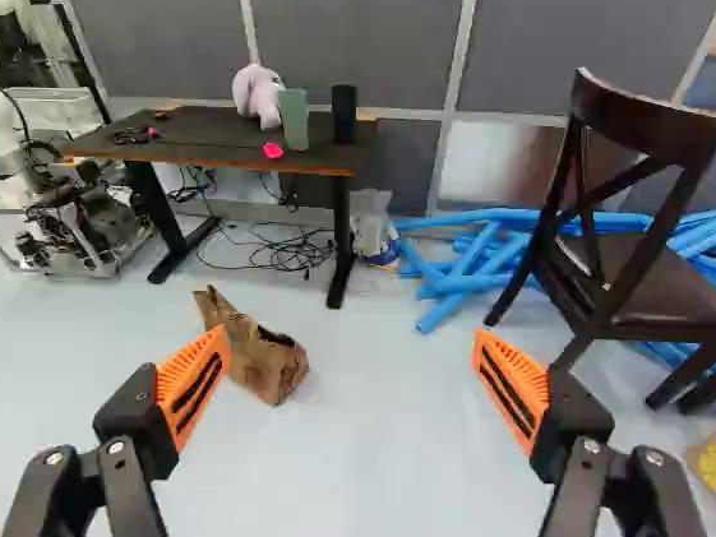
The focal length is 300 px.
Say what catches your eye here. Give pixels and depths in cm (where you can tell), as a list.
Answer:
- floor [366, 463]: 88.3 cm
- black table [207, 133]: 115.0 cm
- dark chair [614, 274]
- green cup [294, 120]: 94.6 cm
- pink plush toy [259, 91]: 115.7 cm
- brown bag [259, 365]: 94.2 cm

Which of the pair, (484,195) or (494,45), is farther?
(484,195)

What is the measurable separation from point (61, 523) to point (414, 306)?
133.2 cm

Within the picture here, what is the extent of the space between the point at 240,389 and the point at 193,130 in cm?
99.6

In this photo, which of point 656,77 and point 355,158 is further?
point 656,77

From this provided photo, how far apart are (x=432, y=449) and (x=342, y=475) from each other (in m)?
0.277

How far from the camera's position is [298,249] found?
5.512 ft

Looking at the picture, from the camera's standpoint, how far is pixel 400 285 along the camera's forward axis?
4.845 ft

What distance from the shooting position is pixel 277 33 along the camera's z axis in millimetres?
1262

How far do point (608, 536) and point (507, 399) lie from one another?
41.49 inches

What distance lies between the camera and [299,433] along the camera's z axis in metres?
0.944

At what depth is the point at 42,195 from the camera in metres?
1.208

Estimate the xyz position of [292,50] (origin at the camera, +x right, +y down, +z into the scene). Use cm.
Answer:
(-27.7, -92.5, 129.0)

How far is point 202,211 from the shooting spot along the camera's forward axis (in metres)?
1.896

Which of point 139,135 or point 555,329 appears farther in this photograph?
point 555,329

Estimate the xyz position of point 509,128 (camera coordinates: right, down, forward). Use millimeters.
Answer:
(662, -610, 1346)

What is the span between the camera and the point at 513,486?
2.774 ft

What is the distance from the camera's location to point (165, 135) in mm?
1121
